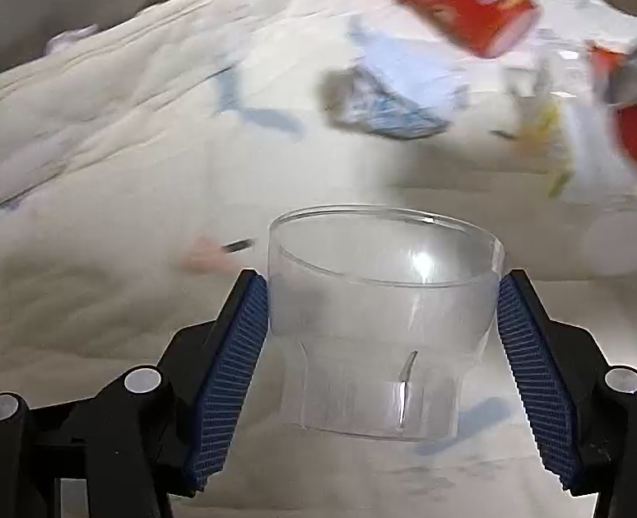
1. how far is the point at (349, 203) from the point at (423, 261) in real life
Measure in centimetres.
Approximately 15.0 cm
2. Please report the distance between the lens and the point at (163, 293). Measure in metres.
Approximately 0.219 m
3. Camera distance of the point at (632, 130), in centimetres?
Approximately 13.0 cm
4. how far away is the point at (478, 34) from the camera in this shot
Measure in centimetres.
Approximately 32.8 cm
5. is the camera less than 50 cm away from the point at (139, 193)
Yep
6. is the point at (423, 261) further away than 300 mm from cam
Nope
